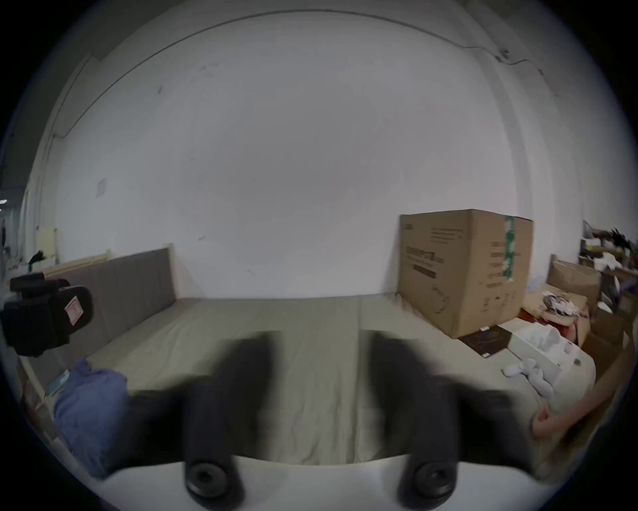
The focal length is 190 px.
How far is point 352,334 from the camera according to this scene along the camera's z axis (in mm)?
732

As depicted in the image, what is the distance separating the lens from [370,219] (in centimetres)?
107.6

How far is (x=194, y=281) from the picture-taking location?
42.37 inches

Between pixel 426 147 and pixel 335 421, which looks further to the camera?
pixel 426 147

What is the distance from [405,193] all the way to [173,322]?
5.111 ft

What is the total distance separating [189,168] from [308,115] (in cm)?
85.8

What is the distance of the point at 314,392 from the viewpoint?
0.425m

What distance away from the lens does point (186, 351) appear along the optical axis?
22.28 inches

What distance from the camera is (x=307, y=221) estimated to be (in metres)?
1.064

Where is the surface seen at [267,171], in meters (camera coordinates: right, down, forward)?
(-0.302, -0.495, 1.018)

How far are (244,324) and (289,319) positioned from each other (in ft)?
0.744

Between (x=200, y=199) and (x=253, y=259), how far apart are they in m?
0.535

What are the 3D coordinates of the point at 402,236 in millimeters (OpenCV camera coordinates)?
(505, -120, 1066)

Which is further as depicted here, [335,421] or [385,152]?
[385,152]

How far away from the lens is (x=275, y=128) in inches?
38.64

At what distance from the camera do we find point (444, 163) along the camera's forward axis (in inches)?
39.92

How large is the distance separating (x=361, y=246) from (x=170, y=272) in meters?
1.259

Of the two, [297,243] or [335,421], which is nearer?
[335,421]

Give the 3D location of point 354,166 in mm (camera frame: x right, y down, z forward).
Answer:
(208, -531, 1028)

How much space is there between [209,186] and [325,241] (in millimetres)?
810

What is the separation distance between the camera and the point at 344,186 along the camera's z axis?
41.12 inches
